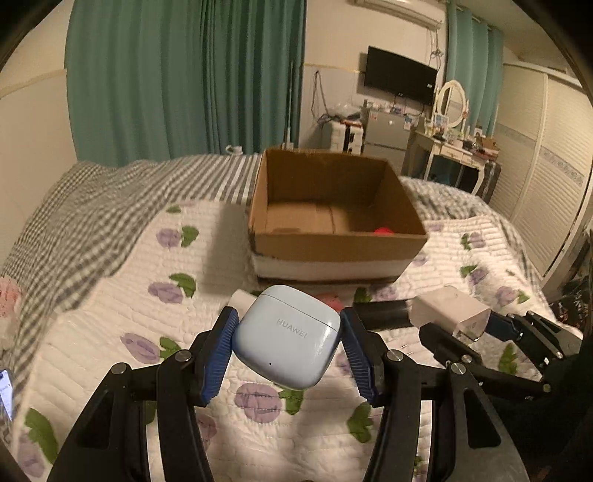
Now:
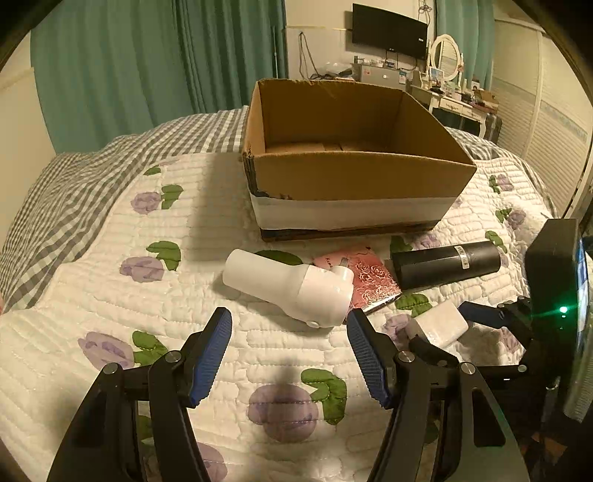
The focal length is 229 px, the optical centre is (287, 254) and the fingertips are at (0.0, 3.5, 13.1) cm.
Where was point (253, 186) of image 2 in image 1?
[252, 248]
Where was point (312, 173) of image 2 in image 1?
[297, 246]
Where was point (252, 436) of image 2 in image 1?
[235, 415]
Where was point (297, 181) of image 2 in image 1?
[284, 248]
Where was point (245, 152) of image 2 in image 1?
[249, 227]
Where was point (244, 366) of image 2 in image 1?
[236, 369]
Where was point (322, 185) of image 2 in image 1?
[303, 253]
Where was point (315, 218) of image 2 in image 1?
[297, 272]
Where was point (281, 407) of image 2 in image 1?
[258, 398]
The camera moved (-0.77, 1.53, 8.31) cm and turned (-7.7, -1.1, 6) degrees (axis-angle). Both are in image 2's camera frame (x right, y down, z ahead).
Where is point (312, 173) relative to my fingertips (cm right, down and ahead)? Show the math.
Match in image 1: (297, 246)
Lens distortion: too large to triangulate
Depth by eye ≈ 15.6 cm
Right of the camera ≈ 1.8 cm
Down from the camera ≈ -5.8 cm
Offset = (right, down, depth) - fingertips = (1.8, -5.8, 15.6) - (0.0, 3.5, 13.1) = (1.8, -9.3, 2.5) cm
Would closing now pinch that exact spot? no
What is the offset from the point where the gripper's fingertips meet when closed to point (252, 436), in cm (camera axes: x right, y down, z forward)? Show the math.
Match in image 1: (235, 415)
Lens distortion: noticeable, but triangulation still works here
With the camera's turn undone = (235, 415) rotated by (7.7, 1.1, -6) degrees = (258, 376)
Shift in y = 376 - 436 = -60 px
Pixels from centre = 376 - 254 = 122 px
Depth = (focal length · move down - pixels from centre · move ahead) / shift = (229 · 1.53 - 122 · 8.31) / (-60) = (350.37 - 1013.82) / (-60) = -663.45 / (-60) = 11.1 cm
Right of the camera ≈ -2.3 cm
Down from the camera ≈ 11.7 cm
Offset = (right, down, depth) - fingertips = (-2.3, 11.7, 11.1) - (0.0, 3.5, 13.1) = (-2.3, 8.2, -2.0) cm
Would closing now pinch that exact spot? no
